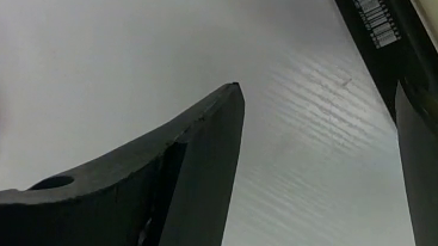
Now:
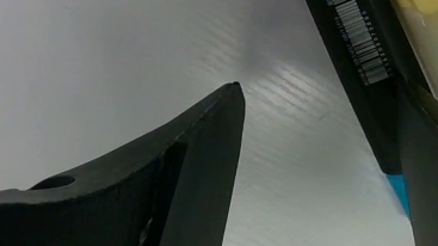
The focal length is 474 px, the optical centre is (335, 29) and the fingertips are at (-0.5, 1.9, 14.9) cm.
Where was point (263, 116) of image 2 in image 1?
[294, 84]
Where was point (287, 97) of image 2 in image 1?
[313, 65]
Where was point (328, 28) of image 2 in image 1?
out of view
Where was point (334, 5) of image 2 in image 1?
out of view
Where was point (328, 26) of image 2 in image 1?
out of view
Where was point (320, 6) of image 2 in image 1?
out of view
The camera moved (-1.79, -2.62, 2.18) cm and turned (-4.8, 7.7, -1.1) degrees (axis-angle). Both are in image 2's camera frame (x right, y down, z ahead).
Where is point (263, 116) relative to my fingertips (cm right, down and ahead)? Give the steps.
Same point in image 1: (294, 84)
Lens distortion: small
With the camera's turn undone = (294, 84) rotated by (4.8, -7.7, 1.1) degrees = (228, 43)
Shift in y = 43 − 116 = -73 px
Pixels from centre = 43 − 29 = 14 px
Depth = (focal length × move down − pixels from centre × move ahead) / shift = (474 × (-2.62) − 14 × 2.18) / (-73) = (-1241.88 − 30.52) / (-73) = -1272.4 / (-73) = 17.4 cm
Right of the camera = (x − centre x) × depth / focal length = (263 − 335) × 17.4 / 474 = -2.6 cm
Down from the camera = (y − centre y) × depth / focal length = (116 − 29) × 17.4 / 474 = 3.2 cm
Offset = (right, down, depth) − fingertips = (-2.6, 3.2, 17.4) − (-0.5, 1.9, 14.9) = (-2.1, 1.3, 2.5) cm
Between the fingers? no
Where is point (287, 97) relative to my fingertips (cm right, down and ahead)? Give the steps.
Same point in image 1: (313, 65)
Lens distortion: small
With the camera's turn undone = (313, 65) rotated by (4.8, -7.7, 1.1) degrees = (248, 24)
Shift in y = 24 − 97 = -73 px
Pixels from centre = 24 − 29 = -5 px
Depth = (focal length × move down − pixels from centre × move ahead) / shift = (474 × (-2.62) − (-5) × 2.18) / (-73) = (-1241.88 − (-10.9)) / (-73) = -1230.98 / (-73) = 16.9 cm
Right of the camera = (x − centre x) × depth / focal length = (287 − 335) × 16.9 / 474 = -1.7 cm
Down from the camera = (y − centre y) × depth / focal length = (97 − 29) × 16.9 / 474 = 2.4 cm
Offset = (right, down, depth) − fingertips = (-1.7, 2.4, 16.9) − (-0.5, 1.9, 14.9) = (-1.2, 0.5, 2.0) cm
Between the fingers? maybe
